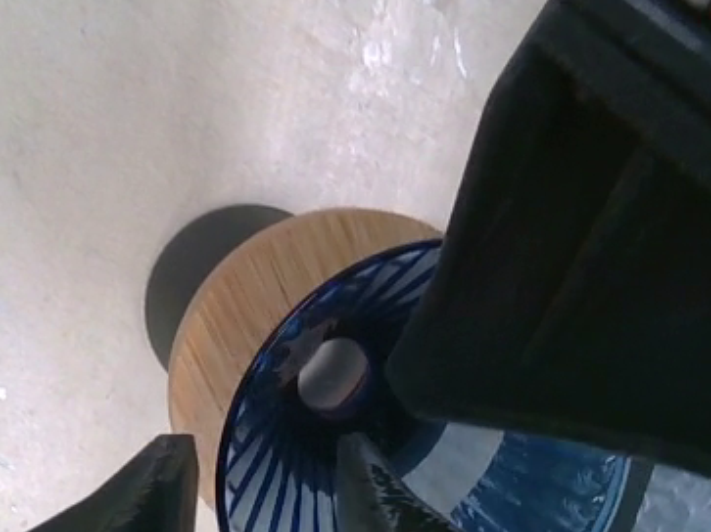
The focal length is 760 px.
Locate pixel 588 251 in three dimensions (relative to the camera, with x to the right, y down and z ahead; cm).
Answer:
(3.3, -0.2, 11.0)

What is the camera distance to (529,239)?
0.119 m

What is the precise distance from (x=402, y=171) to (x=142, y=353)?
145 millimetres

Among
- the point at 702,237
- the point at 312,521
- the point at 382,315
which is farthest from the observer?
the point at 382,315

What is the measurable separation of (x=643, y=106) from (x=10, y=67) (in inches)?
10.74

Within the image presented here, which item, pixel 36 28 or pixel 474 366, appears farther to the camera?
pixel 36 28

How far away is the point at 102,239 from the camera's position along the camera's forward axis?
1.038 ft

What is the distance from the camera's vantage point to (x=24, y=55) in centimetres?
29.7

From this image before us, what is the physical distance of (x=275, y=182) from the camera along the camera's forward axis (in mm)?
340

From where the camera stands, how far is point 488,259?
126 mm

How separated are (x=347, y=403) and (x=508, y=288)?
0.114m

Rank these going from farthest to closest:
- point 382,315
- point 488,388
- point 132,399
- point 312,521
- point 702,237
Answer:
point 132,399 → point 382,315 → point 312,521 → point 488,388 → point 702,237

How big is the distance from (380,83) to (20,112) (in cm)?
15.5

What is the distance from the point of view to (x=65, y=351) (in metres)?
0.316

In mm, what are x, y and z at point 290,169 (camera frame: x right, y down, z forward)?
(-29, -43, 342)

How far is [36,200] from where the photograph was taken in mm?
305

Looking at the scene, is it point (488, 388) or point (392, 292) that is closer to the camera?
point (488, 388)

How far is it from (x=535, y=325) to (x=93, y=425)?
0.842 feet

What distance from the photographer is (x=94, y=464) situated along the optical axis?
327 millimetres

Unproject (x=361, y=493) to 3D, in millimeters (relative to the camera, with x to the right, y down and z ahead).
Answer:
(1, 33, 108)

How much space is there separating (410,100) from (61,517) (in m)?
0.292

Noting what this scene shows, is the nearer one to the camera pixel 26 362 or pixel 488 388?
pixel 488 388

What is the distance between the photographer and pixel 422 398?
14.2 centimetres
